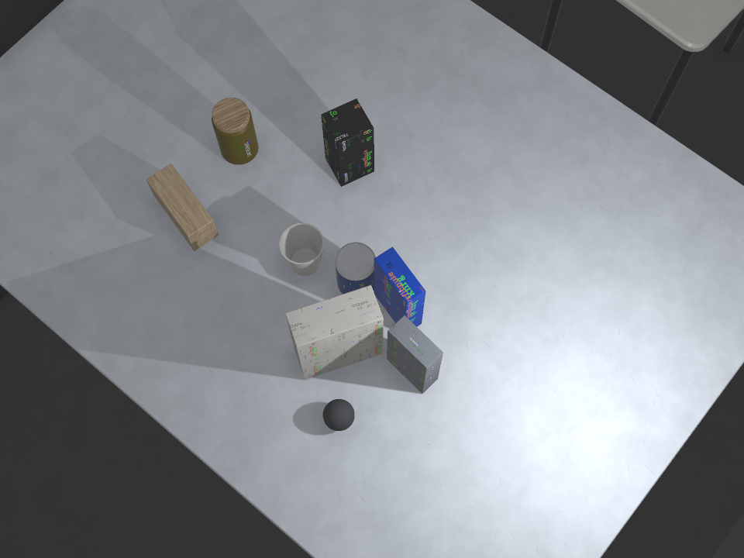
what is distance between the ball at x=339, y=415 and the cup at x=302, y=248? The distance of the ball at x=339, y=415 from the cup at x=302, y=248 is about 0.35 m.
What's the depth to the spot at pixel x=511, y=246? Looking through the camera, the spot at pixel x=511, y=246 is about 1.98 m away.
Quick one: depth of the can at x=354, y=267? As far as I can tell, the can at x=354, y=267 is 1.85 m from the camera.
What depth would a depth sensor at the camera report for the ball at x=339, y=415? The z-distance from the camera to the ball at x=339, y=415 is 1.81 m.
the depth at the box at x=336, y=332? The distance between the camera and the box at x=336, y=332 comes out to 1.70 m.
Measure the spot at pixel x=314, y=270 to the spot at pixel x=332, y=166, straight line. The 3D distance between the spot at pixel x=314, y=270 and the spot at pixel x=332, y=166 comes to 0.21 m.
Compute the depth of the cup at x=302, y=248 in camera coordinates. Measured from the camera, the cup at x=302, y=248 is 1.97 m away.
